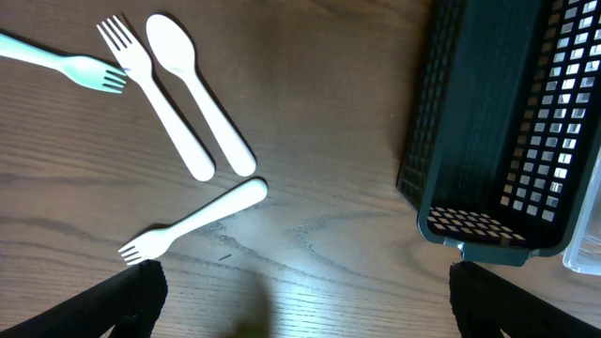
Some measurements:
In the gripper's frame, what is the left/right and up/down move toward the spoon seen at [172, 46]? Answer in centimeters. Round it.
Left by 12 centimeters / up by 5 centimeters.
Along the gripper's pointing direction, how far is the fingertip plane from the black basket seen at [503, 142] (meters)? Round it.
0.22 meters.
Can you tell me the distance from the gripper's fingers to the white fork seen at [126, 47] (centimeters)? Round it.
27 centimeters.
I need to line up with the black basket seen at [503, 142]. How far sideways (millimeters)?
Right by 204 millimeters.
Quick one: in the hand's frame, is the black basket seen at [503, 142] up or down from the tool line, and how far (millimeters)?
Down by 38 millimeters.
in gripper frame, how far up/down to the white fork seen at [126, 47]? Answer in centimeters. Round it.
Up by 5 centimeters.
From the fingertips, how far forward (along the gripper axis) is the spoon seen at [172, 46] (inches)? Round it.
9 inches.
